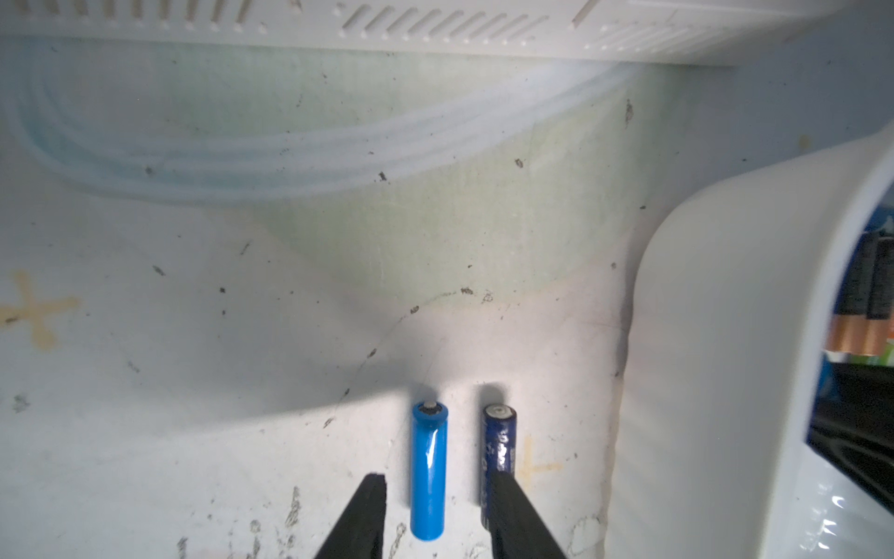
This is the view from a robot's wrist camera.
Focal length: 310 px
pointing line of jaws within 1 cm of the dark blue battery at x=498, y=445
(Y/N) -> N.
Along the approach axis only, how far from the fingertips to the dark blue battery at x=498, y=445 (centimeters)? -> Approximately 2.0 cm.
